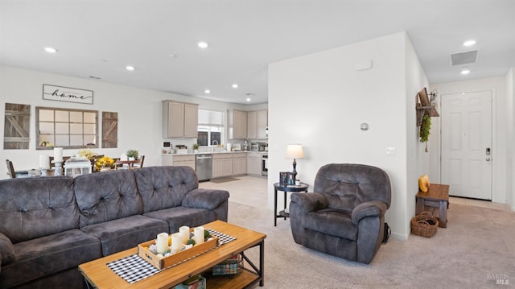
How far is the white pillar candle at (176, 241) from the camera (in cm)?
184.1
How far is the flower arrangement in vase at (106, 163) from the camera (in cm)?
391.6
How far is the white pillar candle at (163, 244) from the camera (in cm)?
181.2
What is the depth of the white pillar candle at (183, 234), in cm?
196.1
